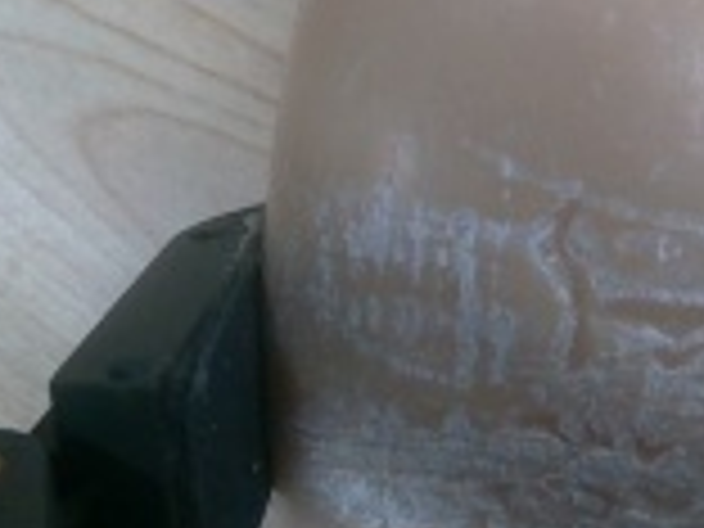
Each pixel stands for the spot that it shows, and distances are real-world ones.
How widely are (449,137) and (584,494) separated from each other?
2.8 centimetres

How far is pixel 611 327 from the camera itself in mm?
68

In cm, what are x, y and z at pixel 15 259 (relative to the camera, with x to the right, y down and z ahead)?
(-4.0, -0.1, 12.7)

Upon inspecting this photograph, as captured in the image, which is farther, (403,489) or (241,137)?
(241,137)

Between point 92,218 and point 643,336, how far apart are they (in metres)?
0.08

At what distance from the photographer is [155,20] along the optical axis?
0.372ft

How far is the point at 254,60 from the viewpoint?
113mm

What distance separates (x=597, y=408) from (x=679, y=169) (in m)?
0.02

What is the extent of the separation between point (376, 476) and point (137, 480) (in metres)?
0.02

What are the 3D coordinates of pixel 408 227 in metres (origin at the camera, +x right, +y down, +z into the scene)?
(0.004, -0.003, 0.071)

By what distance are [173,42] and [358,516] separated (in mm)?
61

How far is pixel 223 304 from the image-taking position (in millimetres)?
80

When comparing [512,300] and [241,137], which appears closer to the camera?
[512,300]

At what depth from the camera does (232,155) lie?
0.12m

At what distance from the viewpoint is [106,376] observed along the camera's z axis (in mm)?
69

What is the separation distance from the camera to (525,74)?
6.7 cm

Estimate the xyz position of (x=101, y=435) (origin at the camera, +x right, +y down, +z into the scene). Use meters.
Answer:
(-0.017, 0.012, 0.070)

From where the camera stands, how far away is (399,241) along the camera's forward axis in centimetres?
7.1

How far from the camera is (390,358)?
0.242 ft

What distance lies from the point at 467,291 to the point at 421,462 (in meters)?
0.01
